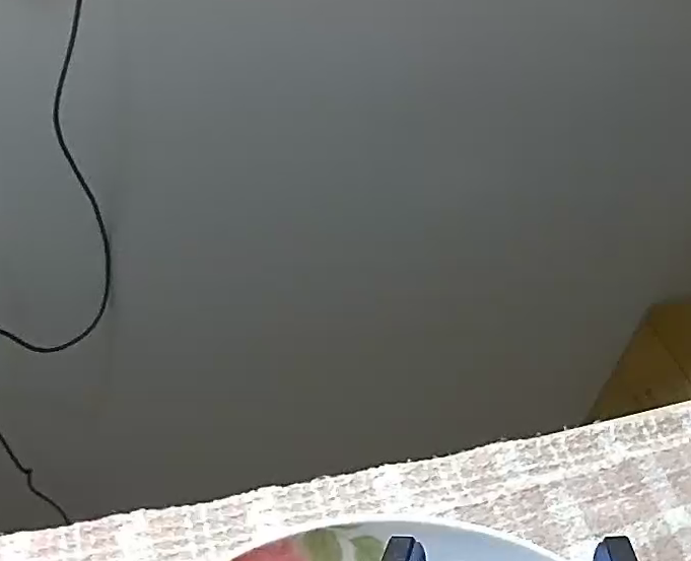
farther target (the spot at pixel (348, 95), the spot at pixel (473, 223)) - the spot at pixel (473, 223)
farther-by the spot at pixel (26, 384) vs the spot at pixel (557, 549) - 30.5 centimetres
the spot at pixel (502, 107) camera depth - 47.0 centimetres
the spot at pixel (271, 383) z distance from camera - 61.0 centimetres
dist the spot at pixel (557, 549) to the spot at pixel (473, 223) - 37.6 centimetres
